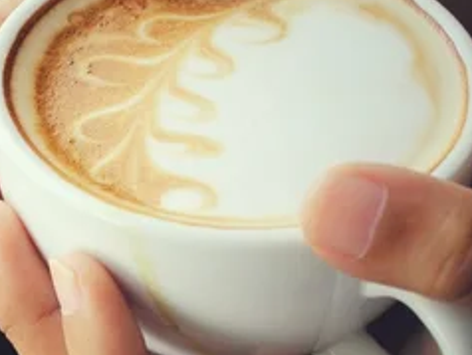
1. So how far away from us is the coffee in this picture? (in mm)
332 mm
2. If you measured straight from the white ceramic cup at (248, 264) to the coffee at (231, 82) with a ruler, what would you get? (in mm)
54 mm
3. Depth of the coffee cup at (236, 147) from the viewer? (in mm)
316 mm
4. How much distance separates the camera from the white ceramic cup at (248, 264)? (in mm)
293 mm
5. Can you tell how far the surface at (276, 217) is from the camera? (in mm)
299 mm
